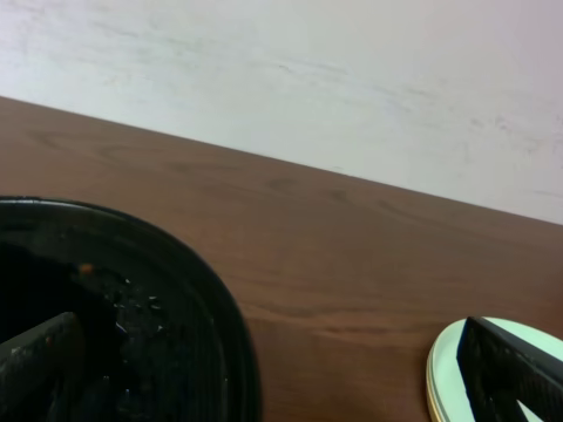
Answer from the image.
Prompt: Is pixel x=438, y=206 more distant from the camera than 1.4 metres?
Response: No.

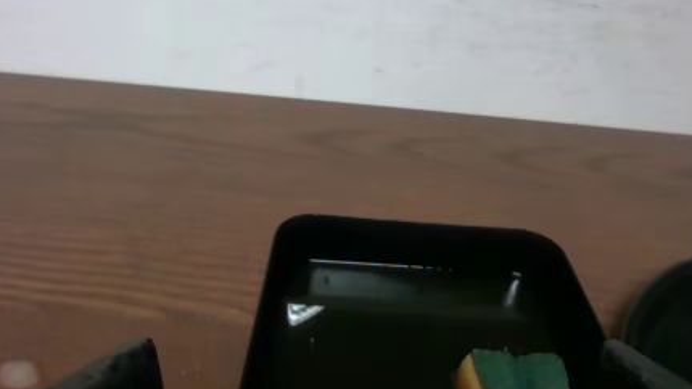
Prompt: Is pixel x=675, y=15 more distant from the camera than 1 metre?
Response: No.

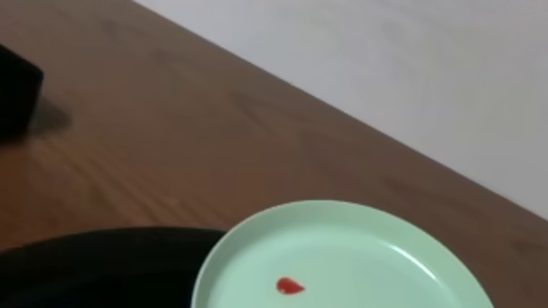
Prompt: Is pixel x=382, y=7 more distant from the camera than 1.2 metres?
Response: No.

